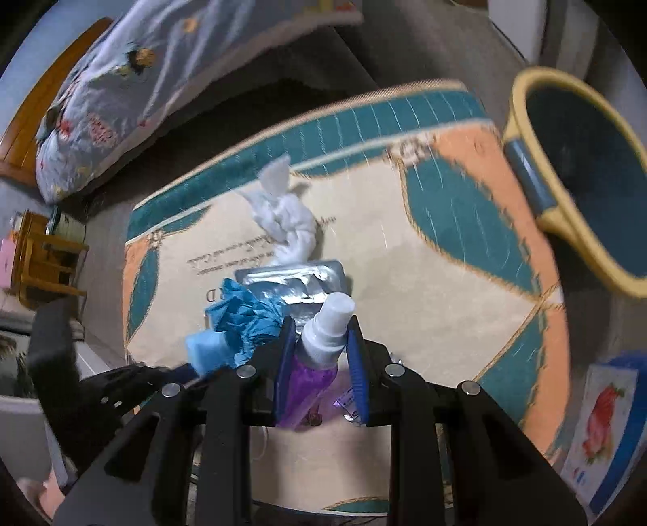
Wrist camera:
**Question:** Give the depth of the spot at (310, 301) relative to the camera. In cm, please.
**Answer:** 18.2 centimeters or so.

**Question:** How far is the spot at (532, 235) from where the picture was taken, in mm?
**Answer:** Around 139 millimeters.

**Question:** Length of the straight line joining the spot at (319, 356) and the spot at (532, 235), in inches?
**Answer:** Just about 7.0 inches.

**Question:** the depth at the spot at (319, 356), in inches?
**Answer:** I'd estimate 4.4 inches.

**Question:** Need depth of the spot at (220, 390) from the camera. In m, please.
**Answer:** 0.066 meters, roughly.

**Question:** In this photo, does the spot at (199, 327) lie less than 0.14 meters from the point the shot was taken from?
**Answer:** no

